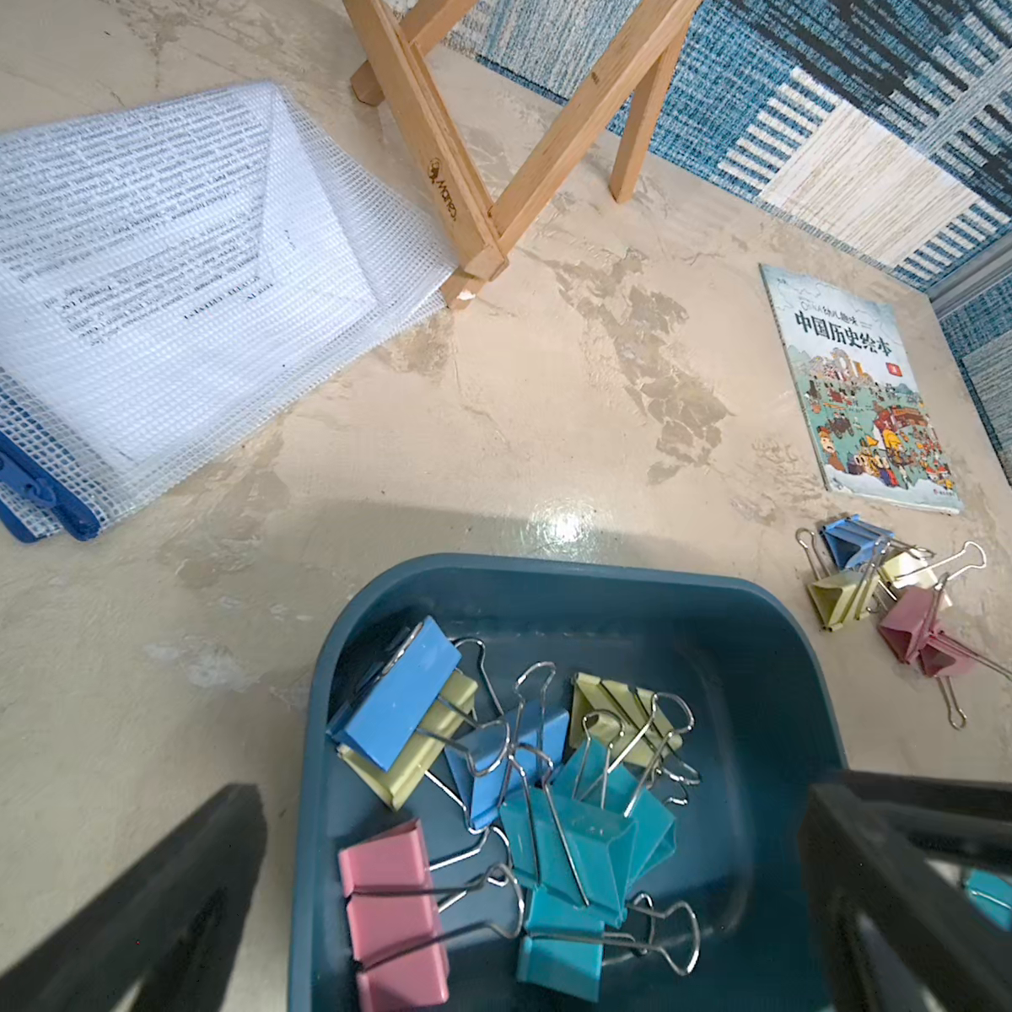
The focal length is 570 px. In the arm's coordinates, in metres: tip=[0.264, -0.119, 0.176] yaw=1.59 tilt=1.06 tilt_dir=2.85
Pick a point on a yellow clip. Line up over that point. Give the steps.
Yellow clip: at (393, 785)
Spot straight below the gripper: (342, 823)
Error right in the picture ~ 0.010 m
Error up in the picture ~ 0.012 m
Picture right, in the arm's axes = (cos(yaw), sin(yaw)) = (cos(1.59), sin(1.59)) = (-0.019, 1.000)
Picture up, in the arm's axes = (-sin(yaw), cos(yaw)) = (-1.000, -0.019)
Move = error right * picture right + error up * picture up = 0.010 * (-0.019, 1.000) + 0.012 * (-1.000, -0.019) = (-0.012, 0.010) m
New position = tip + move = (0.264, -0.119) + (-0.012, 0.010) = (0.252, -0.109) m
Distance to move = sqrt((-0.012)**2 + 0.010**2) = 0.016 m
Already lined up (within 0.02 m)? 0.016 < 0.02, so yes
